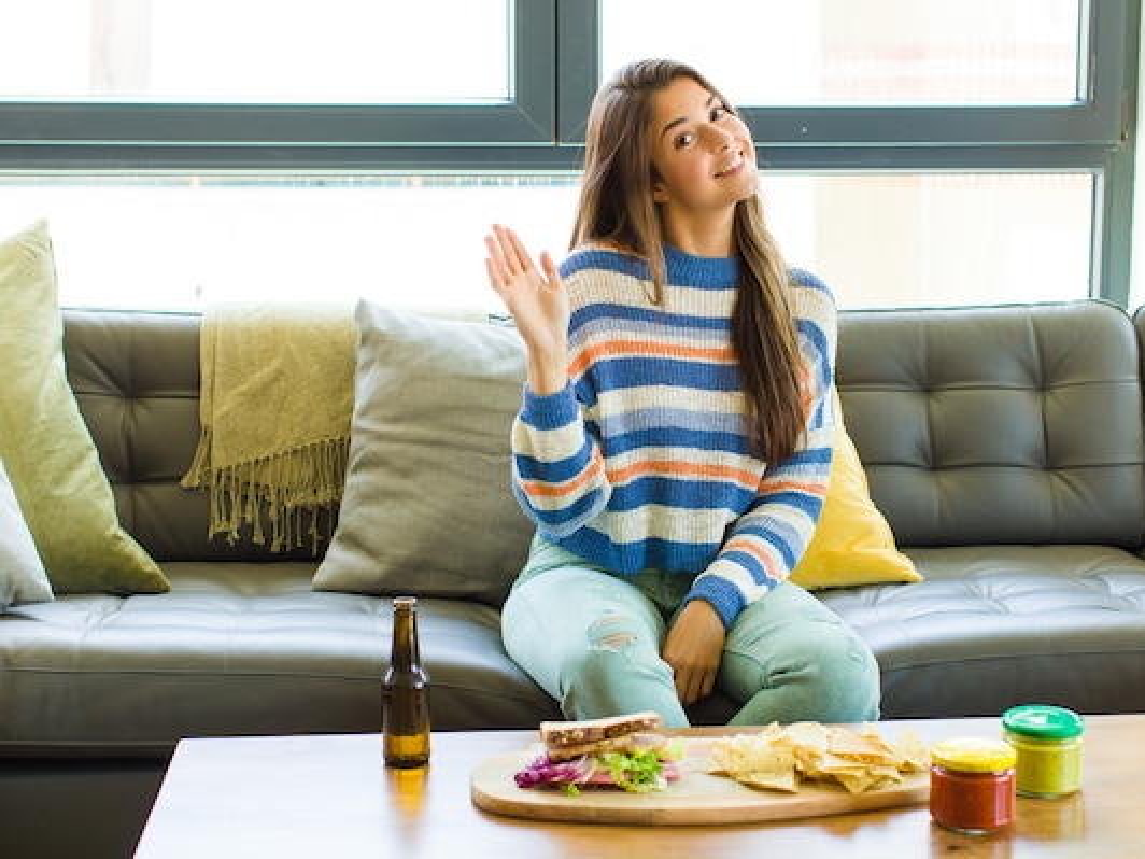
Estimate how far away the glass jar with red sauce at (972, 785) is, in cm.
150.6
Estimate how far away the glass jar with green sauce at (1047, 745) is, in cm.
160.1
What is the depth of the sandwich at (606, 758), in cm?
162.7
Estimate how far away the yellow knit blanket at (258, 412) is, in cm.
273.0
